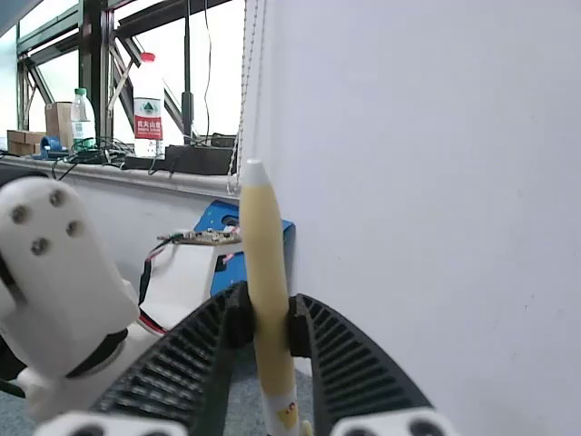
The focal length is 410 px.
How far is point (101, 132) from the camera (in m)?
1.198
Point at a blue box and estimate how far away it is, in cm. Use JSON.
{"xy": [233, 273], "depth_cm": 58.4}
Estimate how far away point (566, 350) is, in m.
0.382
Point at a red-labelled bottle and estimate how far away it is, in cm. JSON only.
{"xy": [147, 101], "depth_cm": 91.3}
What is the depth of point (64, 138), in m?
1.093
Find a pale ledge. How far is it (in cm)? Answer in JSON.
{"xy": [110, 173], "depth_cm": 92.6}
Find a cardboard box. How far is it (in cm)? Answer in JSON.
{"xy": [57, 123], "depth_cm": 111.0}
